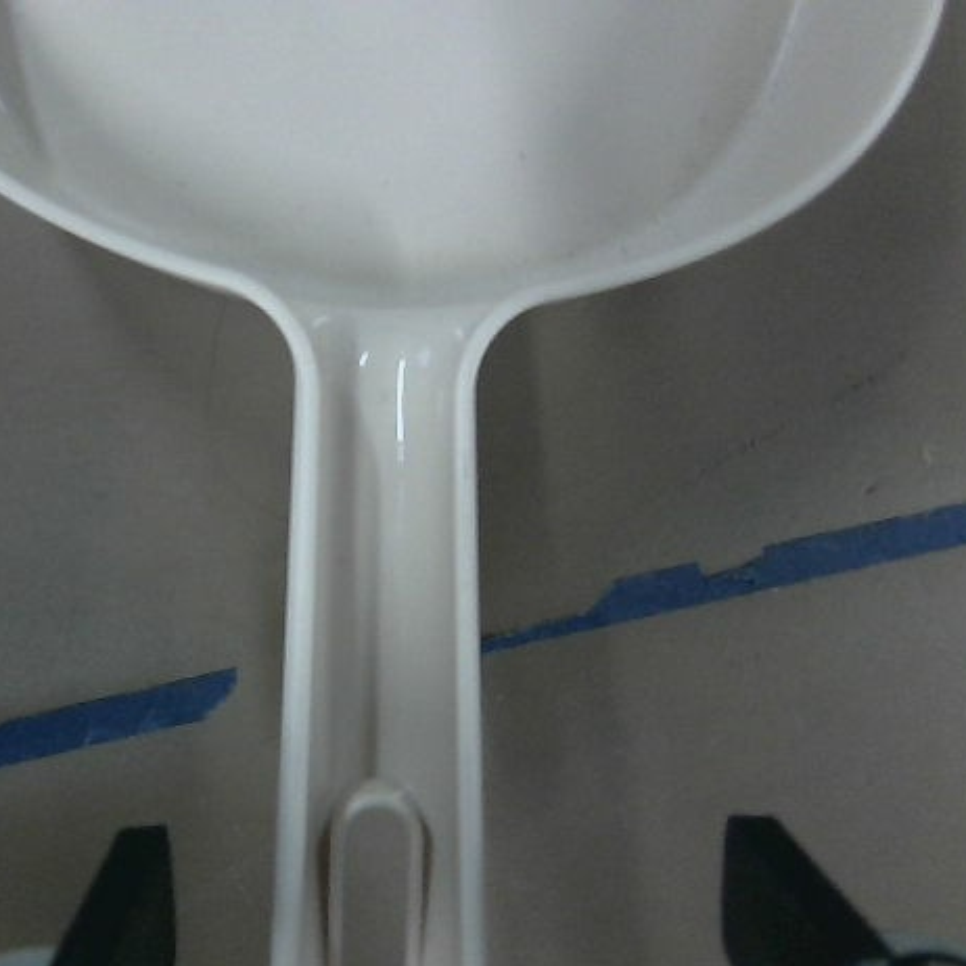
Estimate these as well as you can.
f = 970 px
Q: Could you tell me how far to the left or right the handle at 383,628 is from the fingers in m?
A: left 0.009
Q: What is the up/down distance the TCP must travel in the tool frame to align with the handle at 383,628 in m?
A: up 0.038
